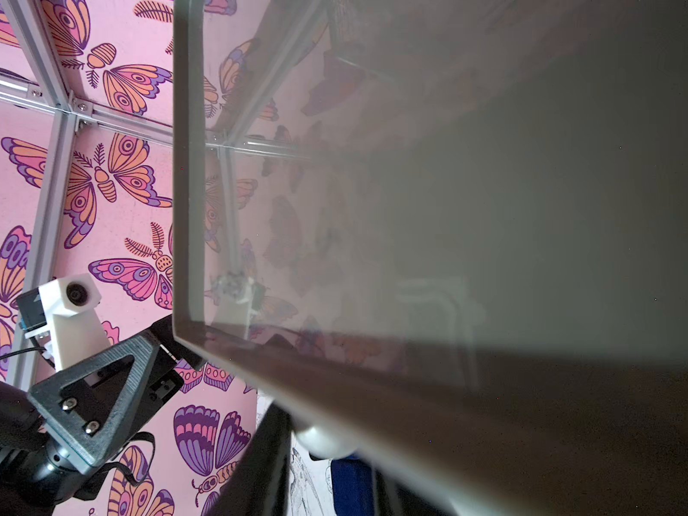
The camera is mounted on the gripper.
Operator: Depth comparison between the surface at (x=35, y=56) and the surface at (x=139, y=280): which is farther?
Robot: surface at (x=139, y=280)
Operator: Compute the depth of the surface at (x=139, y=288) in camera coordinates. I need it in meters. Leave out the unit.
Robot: 0.581
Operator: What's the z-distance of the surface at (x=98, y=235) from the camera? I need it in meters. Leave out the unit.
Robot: 0.548
